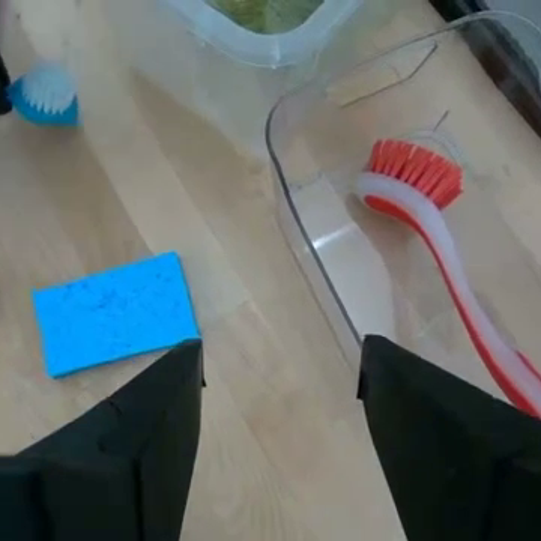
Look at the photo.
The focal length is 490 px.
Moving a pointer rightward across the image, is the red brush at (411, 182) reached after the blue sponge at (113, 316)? yes
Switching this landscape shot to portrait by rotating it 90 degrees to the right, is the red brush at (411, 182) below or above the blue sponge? below
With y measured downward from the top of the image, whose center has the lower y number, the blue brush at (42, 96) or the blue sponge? the blue brush
